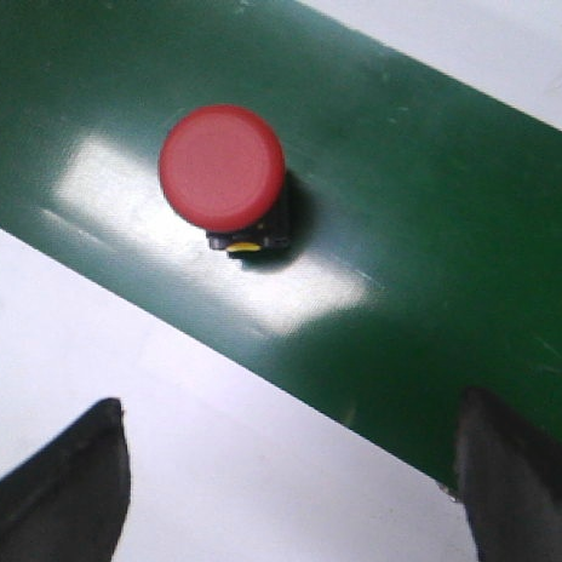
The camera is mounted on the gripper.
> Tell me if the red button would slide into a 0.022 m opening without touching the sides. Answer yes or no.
No.
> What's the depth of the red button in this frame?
0.179 m.
